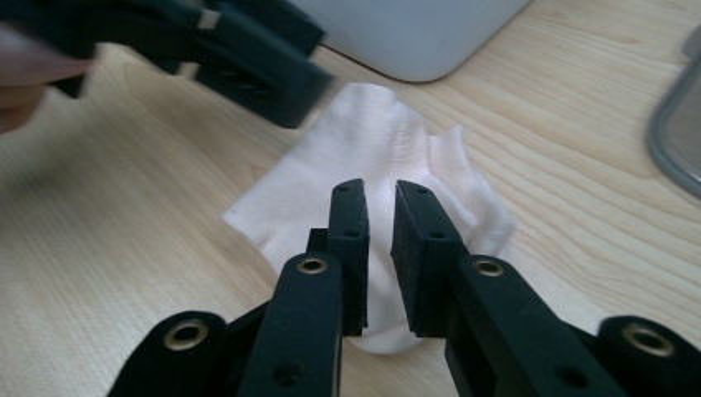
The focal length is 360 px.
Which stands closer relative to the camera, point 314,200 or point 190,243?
point 314,200

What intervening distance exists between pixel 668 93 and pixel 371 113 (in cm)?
17.3

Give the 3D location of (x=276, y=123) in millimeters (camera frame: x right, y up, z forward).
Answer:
(-24, 25, 119)

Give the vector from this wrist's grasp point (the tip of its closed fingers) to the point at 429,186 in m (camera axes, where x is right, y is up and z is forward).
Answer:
(0.019, 0.011, 0.015)

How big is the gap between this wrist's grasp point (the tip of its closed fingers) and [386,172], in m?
0.03

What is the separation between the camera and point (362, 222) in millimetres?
77

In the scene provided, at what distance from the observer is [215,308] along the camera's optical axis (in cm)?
13.8

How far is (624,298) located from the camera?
13.6cm

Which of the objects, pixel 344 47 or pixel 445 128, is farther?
pixel 344 47

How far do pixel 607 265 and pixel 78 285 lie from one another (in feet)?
0.70

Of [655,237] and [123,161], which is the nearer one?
[655,237]

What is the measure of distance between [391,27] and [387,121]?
0.222ft

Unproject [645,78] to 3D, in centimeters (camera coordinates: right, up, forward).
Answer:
(16.9, 6.9, 20.4)

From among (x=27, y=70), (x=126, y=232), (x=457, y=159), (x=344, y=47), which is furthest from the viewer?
(x=344, y=47)

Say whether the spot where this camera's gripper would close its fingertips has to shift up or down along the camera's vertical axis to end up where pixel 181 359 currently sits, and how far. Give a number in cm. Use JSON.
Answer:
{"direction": "down", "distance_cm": 1.7}

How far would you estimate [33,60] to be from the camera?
3.89 inches

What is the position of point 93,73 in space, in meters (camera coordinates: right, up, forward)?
(-0.158, 0.077, 0.219)

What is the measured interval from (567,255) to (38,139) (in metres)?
0.27

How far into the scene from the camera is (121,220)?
0.529ft

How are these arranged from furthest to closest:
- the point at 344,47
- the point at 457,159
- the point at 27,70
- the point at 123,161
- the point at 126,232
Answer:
the point at 344,47
the point at 123,161
the point at 126,232
the point at 457,159
the point at 27,70

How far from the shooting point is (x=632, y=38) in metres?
0.23

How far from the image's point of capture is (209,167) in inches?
6.96

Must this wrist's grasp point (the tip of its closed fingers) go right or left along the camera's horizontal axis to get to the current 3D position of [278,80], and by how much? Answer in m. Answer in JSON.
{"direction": "left", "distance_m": 0.030}

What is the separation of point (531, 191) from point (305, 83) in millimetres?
115

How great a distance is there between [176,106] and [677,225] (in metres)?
0.25

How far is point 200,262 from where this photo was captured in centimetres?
14.9

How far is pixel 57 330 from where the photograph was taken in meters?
0.14
